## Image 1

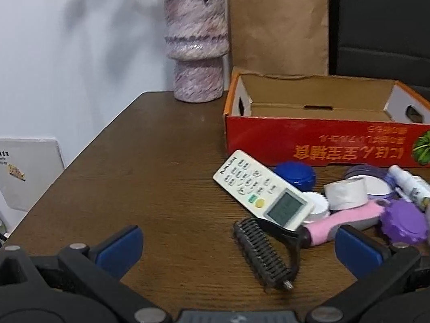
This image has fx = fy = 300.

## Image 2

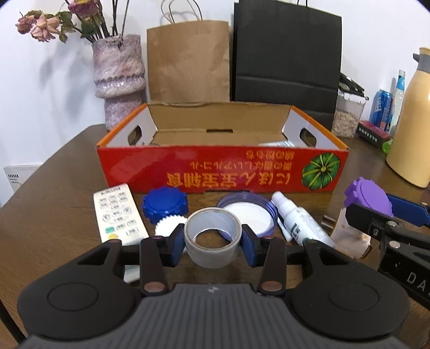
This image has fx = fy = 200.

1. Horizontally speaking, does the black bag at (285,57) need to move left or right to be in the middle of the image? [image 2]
left
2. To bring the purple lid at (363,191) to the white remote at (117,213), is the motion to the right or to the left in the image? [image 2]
left
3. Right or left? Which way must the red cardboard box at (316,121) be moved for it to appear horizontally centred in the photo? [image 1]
left
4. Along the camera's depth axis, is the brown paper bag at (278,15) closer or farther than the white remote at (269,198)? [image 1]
farther
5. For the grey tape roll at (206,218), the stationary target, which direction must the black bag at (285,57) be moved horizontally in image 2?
left
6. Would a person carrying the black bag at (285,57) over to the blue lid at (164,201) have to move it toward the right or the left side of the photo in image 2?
left
